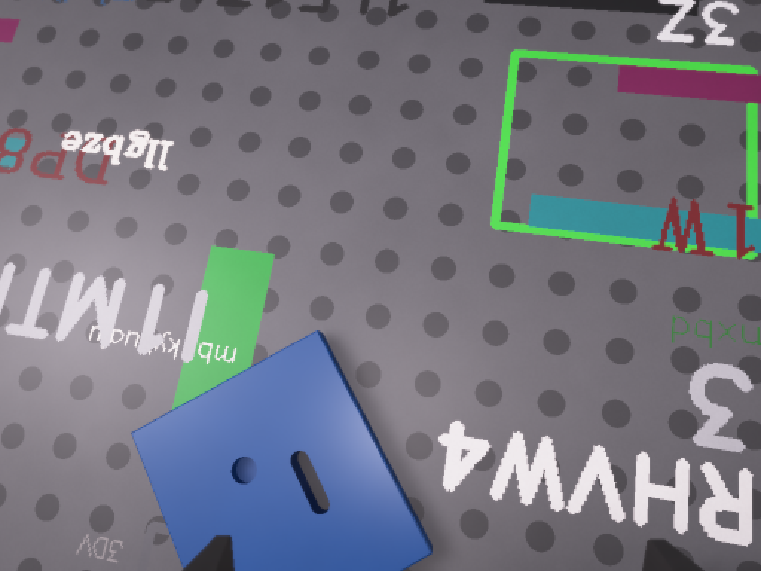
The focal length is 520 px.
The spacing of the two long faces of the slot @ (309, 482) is 0.6 cm.
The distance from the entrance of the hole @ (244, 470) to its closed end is 0.4 cm.
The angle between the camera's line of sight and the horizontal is 75 deg.
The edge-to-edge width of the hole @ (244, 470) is 0.8 cm.
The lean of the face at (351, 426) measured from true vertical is 90 deg.
